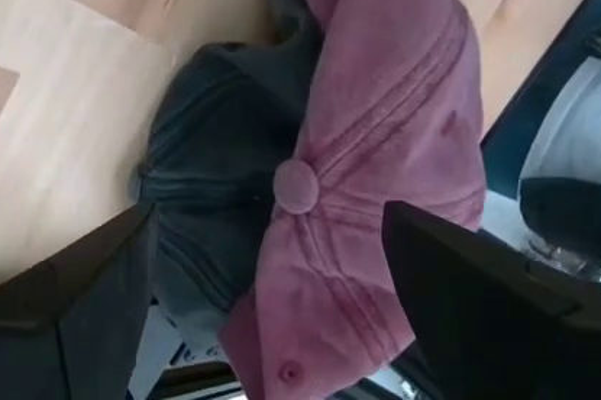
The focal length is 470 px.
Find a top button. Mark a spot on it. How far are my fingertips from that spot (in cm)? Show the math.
Where the fingertips would meet: pixel (276, 225), depth ≈ 11.0 cm
Top button: pixel (294, 176), depth ≈ 14.5 cm
Forward = object depth - fingertip depth = 14.5 - 11.0 = 3.5 cm
Right of the fingertips ≈ 0.9 cm
Down from the fingertips ≈ -0.9 cm
Distance = √(forward² + right² + down²) = √(3.5² + 0.9² + (-0.9)²) = 3.7 cm
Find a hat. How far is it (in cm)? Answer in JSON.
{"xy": [313, 332], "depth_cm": 16.8}
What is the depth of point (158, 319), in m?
0.23
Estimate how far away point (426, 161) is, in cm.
14.5
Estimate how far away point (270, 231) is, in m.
0.16
